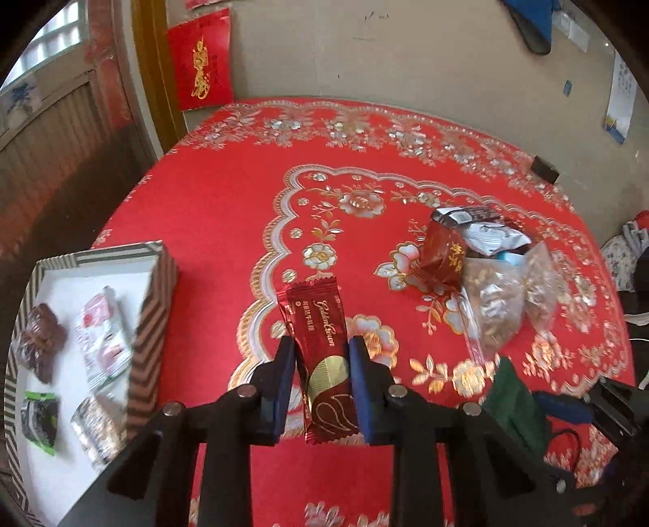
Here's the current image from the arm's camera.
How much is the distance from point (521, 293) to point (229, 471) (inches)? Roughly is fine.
About 8 in apart.
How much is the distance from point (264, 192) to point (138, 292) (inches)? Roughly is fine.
About 6 in apart.
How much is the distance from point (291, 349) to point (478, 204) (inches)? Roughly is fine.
About 12 in apart.
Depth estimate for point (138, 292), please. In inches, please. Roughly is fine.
Somewhere near 7 in.
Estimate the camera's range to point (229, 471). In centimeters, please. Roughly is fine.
It's about 4 cm away.
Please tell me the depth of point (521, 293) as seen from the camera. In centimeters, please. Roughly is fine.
15 cm from the camera.
